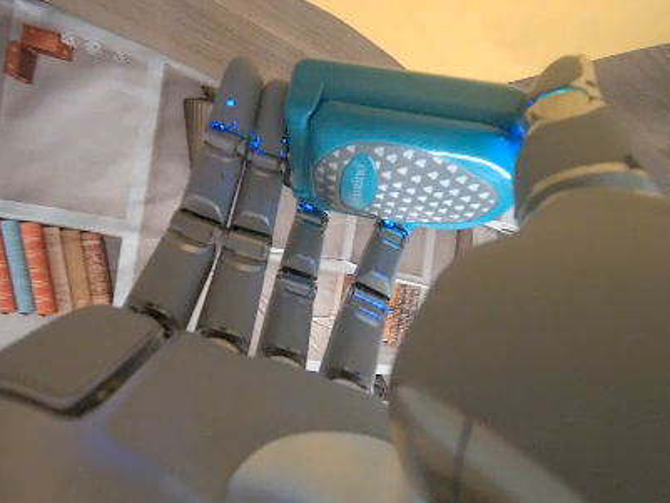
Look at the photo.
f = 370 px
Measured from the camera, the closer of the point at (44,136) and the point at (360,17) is the point at (360,17).
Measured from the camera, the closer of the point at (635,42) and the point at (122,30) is the point at (635,42).
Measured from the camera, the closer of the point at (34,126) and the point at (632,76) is the point at (632,76).
